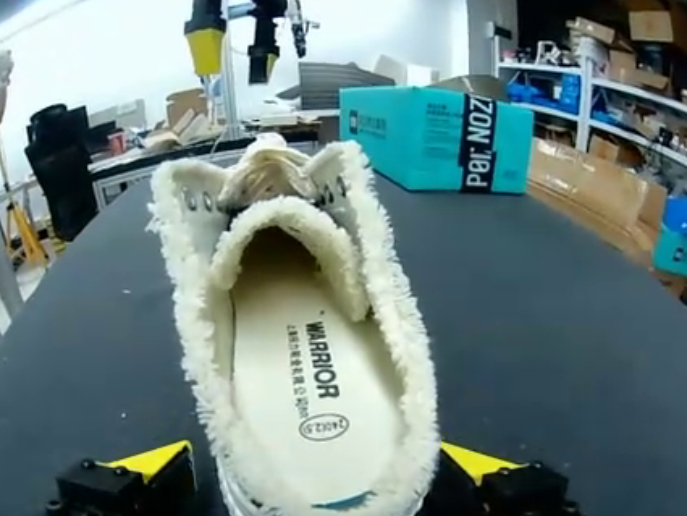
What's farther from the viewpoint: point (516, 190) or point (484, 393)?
Probably point (516, 190).

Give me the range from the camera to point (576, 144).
Close to 2224 mm.

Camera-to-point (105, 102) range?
Close to 2417 mm.

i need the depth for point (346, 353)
Roughly 99 mm.

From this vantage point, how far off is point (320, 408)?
I'd estimate 82 mm.

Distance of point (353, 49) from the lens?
Approximately 2793 mm.

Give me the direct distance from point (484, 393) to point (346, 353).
approx 100 mm

